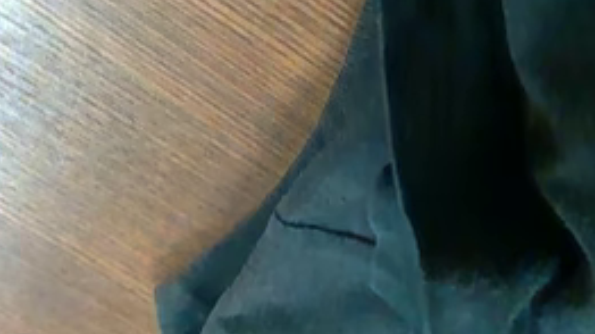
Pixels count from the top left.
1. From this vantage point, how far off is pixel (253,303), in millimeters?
About 206 millimeters
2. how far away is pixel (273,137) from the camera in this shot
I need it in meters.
About 0.185 meters
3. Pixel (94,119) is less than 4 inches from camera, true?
No
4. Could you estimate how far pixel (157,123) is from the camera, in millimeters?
About 194 millimeters
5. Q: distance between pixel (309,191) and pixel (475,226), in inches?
About 1.8 inches
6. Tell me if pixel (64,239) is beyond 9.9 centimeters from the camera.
Yes
